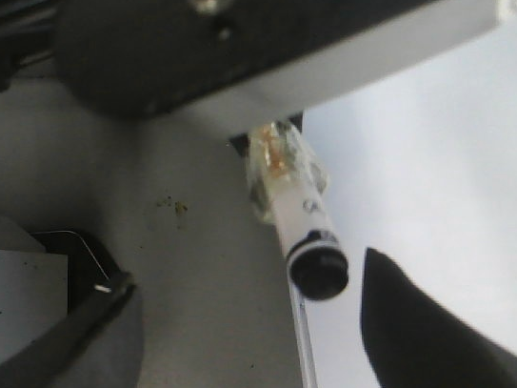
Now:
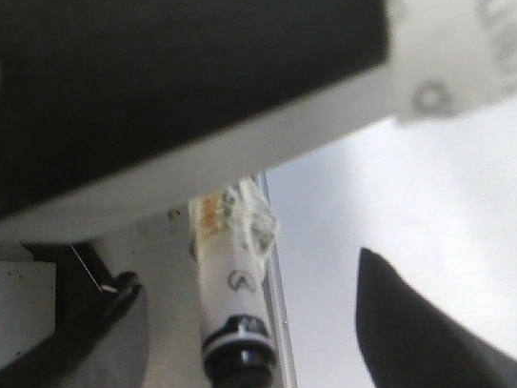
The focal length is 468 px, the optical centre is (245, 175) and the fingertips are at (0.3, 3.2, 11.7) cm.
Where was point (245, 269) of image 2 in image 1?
[314, 199]
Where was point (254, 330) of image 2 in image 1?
[330, 240]
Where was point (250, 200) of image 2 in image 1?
[307, 152]
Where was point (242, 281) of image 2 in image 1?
[314, 207]
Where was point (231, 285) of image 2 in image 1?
[307, 209]
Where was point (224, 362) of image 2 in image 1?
[308, 263]
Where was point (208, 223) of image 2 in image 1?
[276, 167]
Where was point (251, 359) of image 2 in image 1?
[329, 262]
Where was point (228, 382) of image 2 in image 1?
[312, 279]
